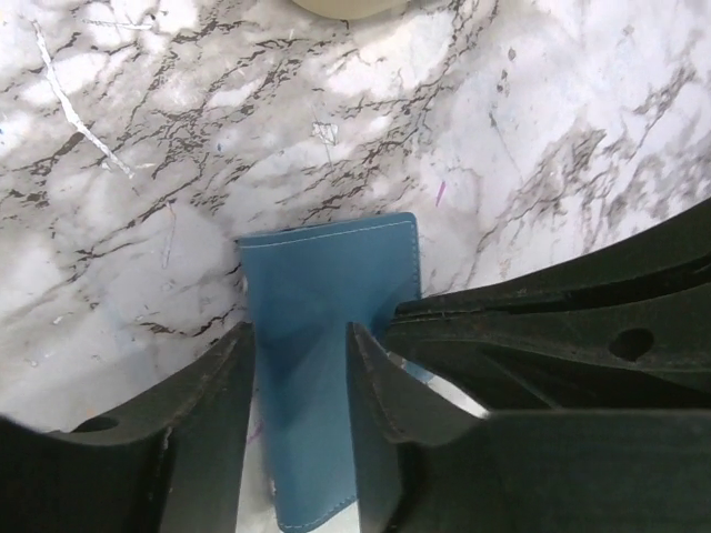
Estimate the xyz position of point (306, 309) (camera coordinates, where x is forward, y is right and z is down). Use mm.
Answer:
(160, -17, 14)

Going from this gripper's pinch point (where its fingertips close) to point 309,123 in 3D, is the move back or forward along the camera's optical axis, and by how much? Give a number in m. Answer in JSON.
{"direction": "forward", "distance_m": 0.025}

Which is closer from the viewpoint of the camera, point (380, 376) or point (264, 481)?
point (380, 376)

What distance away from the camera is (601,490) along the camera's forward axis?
0.104 ft

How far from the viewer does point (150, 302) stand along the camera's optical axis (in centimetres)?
14.3

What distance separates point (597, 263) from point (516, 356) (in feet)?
0.113

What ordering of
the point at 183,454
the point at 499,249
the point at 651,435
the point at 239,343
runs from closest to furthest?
the point at 651,435 < the point at 183,454 < the point at 239,343 < the point at 499,249

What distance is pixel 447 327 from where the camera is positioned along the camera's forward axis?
15.3 centimetres

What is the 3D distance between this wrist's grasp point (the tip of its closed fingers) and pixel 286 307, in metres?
0.011

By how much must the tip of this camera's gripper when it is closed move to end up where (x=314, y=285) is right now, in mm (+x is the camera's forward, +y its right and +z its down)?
(12, 4, -14)

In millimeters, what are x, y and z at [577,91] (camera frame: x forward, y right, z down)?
(281, 125, -99)

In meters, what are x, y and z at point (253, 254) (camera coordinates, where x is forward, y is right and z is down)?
(0.151, -0.032, -0.004)

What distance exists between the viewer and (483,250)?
0.793ft

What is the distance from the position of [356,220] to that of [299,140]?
35mm

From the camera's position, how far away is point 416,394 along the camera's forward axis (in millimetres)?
89

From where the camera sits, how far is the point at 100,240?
0.132 meters

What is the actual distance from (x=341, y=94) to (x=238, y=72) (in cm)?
4.2

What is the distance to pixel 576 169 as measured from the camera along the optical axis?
0.288m

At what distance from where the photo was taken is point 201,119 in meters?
0.148

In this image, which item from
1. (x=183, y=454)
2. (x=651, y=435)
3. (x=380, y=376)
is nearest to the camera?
(x=651, y=435)

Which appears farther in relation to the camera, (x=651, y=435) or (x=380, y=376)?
(x=380, y=376)

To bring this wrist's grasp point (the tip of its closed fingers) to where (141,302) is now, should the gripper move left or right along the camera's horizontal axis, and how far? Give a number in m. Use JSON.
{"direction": "left", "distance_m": 0.047}

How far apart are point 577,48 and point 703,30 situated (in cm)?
18.5

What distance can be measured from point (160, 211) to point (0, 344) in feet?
0.183

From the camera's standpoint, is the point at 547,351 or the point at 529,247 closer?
the point at 547,351

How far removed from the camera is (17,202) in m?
0.119
